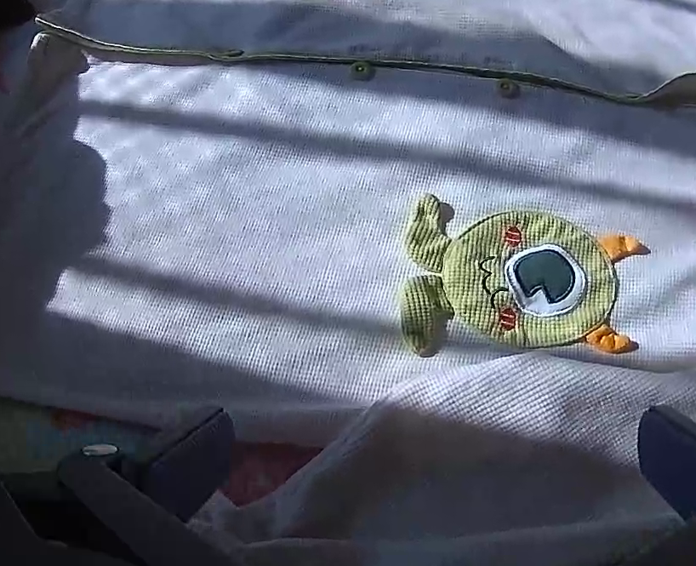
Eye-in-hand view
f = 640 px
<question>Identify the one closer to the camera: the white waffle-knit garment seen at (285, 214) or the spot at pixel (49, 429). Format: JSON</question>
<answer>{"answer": "spot at pixel (49, 429)"}</answer>
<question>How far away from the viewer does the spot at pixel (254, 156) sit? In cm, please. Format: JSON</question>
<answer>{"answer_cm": 42.4}</answer>
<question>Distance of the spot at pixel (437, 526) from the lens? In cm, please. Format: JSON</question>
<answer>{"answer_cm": 30.7}</answer>
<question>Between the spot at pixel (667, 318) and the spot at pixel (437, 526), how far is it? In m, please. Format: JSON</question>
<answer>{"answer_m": 0.181}</answer>
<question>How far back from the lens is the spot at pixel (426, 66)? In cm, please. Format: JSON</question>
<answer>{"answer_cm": 44.9}</answer>
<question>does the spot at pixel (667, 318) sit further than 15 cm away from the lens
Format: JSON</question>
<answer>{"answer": true}</answer>
